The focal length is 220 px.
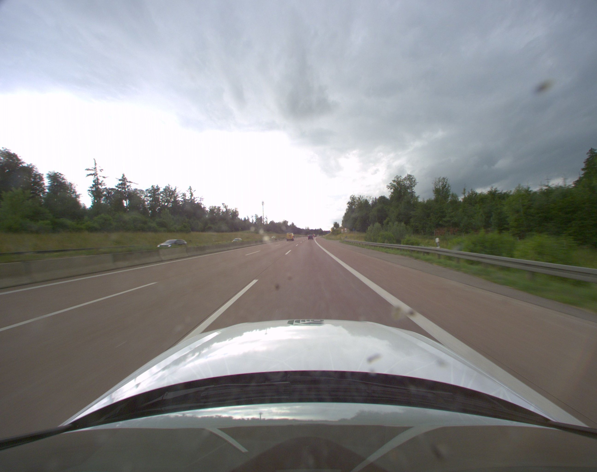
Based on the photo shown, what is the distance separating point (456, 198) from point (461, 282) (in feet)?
182

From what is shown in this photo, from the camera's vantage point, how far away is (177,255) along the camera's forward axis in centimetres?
1741

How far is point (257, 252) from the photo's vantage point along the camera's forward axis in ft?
73.4

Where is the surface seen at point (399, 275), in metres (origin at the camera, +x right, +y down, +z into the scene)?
(3.67, 1.53, 8.48)

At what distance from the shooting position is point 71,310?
4850 mm

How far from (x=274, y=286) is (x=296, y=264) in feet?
17.6

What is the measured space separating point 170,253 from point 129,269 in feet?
17.3

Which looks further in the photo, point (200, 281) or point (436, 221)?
point (436, 221)

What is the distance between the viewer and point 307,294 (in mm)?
5999

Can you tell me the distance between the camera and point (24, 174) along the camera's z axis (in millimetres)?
73282

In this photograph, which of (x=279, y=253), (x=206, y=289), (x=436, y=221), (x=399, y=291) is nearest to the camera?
(x=399, y=291)

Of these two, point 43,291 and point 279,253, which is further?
point 279,253

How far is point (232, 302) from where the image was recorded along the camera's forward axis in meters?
5.23

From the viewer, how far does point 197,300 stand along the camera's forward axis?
5463mm

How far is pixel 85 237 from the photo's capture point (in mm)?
35562

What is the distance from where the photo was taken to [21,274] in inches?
312

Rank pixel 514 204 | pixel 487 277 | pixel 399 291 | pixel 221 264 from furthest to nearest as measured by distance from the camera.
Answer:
pixel 514 204, pixel 221 264, pixel 487 277, pixel 399 291

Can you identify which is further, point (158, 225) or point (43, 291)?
point (158, 225)

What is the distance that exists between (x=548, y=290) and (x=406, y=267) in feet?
17.2

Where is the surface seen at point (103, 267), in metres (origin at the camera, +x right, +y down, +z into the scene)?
(-9.79, 1.60, 10.95)

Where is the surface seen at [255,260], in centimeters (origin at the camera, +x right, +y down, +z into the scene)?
(-315, 170, 1488)

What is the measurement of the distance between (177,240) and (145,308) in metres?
58.7

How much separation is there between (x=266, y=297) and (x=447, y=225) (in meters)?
57.6
